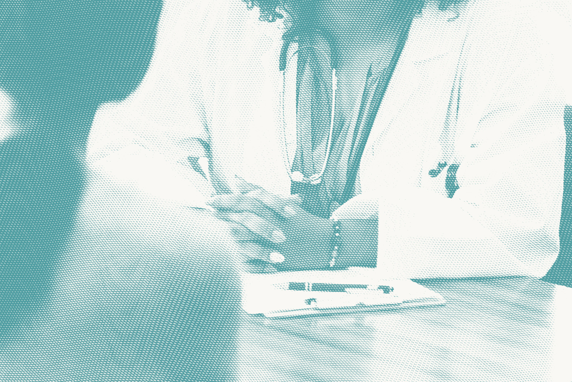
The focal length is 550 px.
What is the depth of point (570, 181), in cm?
76.1
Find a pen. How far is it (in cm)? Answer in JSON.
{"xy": [336, 287], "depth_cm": 74.4}
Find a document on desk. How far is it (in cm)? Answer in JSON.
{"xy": [331, 293], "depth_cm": 74.0}
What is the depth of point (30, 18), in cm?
78.4
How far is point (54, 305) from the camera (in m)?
0.799
